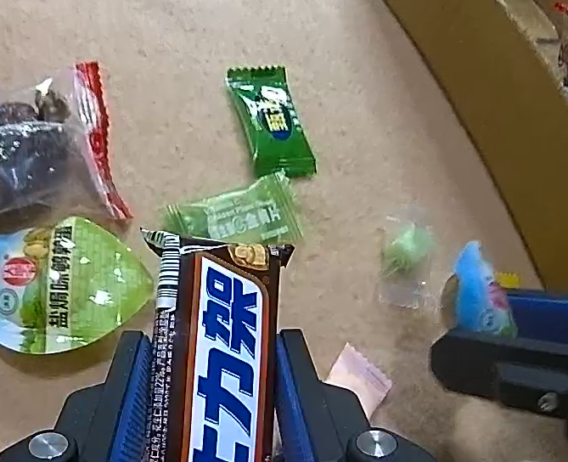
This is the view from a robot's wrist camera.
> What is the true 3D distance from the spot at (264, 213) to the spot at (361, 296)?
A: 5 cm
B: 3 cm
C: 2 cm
A
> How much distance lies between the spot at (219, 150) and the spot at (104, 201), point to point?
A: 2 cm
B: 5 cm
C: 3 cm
B
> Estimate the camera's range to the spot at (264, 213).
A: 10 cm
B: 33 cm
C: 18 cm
C
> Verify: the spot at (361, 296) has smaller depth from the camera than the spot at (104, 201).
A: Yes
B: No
B
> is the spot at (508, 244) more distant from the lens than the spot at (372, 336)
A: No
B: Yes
B
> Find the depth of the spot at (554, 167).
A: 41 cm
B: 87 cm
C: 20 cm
C
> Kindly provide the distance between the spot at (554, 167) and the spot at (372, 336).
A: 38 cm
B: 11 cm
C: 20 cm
B
